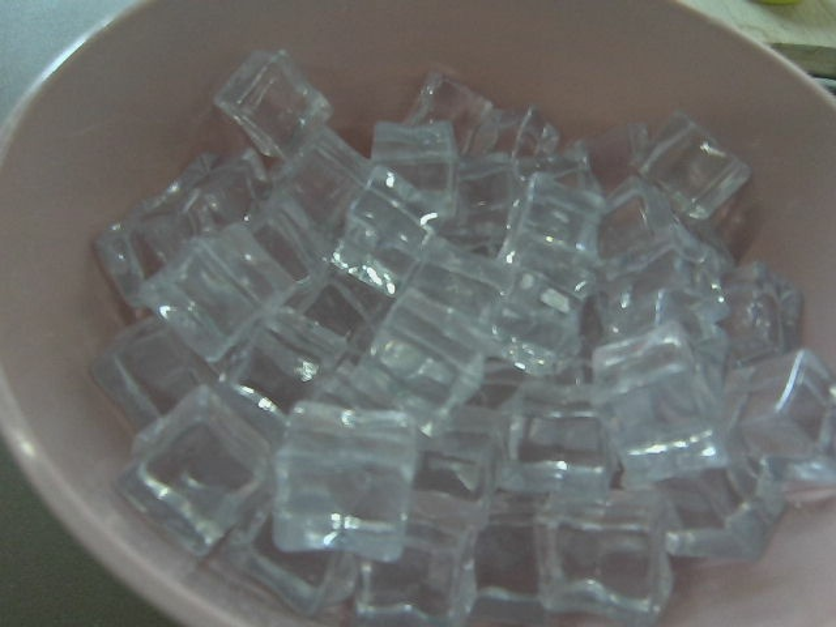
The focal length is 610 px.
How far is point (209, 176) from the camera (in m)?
0.168
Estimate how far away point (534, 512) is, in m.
0.136
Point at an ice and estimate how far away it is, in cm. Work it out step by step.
Pixel: (268, 97)
Edge pixels: (245, 130), (302, 76)
Apparent size = sqrt((302 - 245)^2 + (130 - 76)^2) = 79 px
True size: about 2.3 cm
Depth = focal length * true size / apparent size = 610 * 2.3 / 79 = 17.8 cm
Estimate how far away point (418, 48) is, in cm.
19.5
